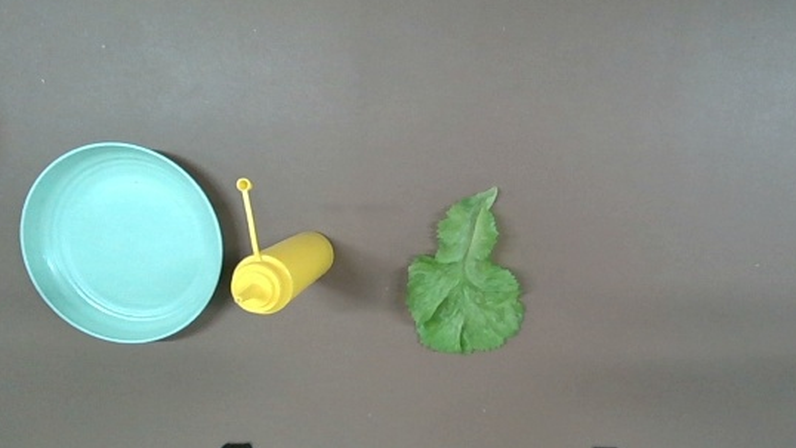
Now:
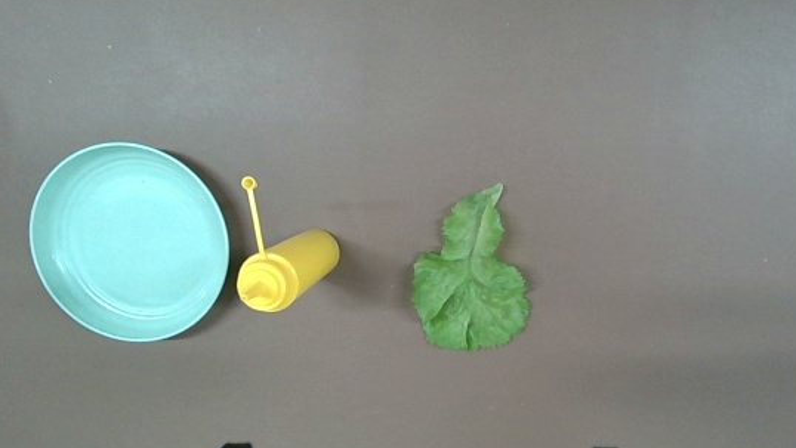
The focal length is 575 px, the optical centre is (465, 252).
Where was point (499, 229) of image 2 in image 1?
[493, 233]
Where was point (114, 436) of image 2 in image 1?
[105, 438]
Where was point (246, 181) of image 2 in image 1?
[241, 182]
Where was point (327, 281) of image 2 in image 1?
[321, 283]
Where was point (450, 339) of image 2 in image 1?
[444, 342]
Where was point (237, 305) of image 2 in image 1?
[231, 307]
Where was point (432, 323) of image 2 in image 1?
[426, 325]
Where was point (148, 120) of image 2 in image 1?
[142, 120]
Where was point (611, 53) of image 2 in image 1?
[606, 59]
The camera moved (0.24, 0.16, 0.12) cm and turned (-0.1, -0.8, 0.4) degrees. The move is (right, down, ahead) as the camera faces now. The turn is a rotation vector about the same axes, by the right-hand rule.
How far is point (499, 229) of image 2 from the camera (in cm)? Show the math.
In image 1: (493, 233)
Lens distortion: small
Without the rotation = (493, 233) rotated by (0.1, 0.8, -0.4) degrees = (501, 232)
Shift in y = 232 − 229 = 3 px, too small to triangulate
Depth ≈ 55.8 cm
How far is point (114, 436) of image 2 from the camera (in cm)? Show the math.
In image 1: (105, 438)
Lens distortion: small
Without the rotation = (105, 438) rotated by (0.1, 0.8, -0.4) degrees = (118, 438)
Shift in x = 118 − 114 = 4 px, too small to triangulate
Depth ≈ 62.1 cm
